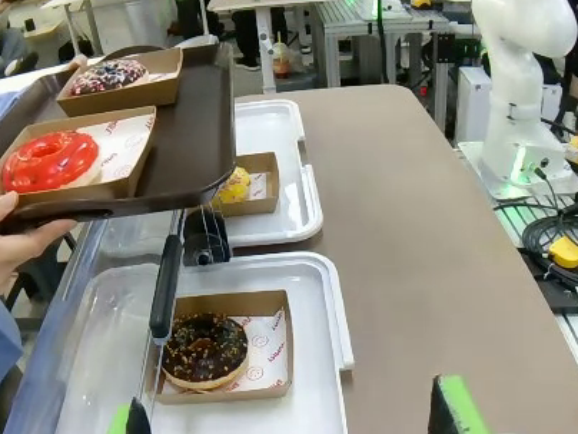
The real width of the dark sprinkled donut at (206, 345) is roughly 8.3 cm.
Comparing the dark sprinkled donut at (206, 345) with the red donut at (40, 174), the object at greater depth is the dark sprinkled donut.
